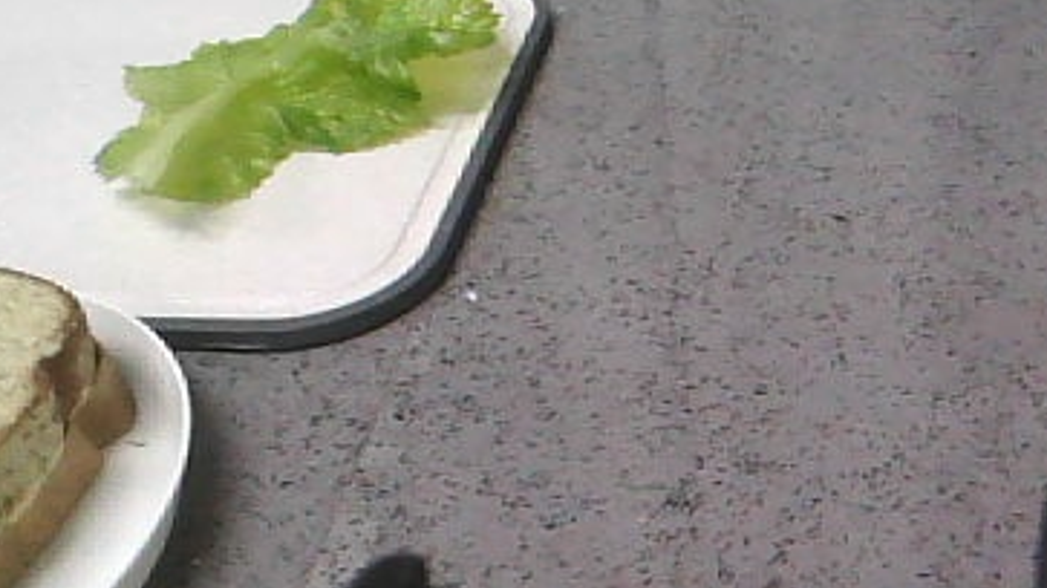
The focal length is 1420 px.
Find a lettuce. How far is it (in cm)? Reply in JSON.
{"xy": [353, 76], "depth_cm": 49.0}
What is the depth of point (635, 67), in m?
0.538
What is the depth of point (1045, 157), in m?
0.472
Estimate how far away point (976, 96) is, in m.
0.507
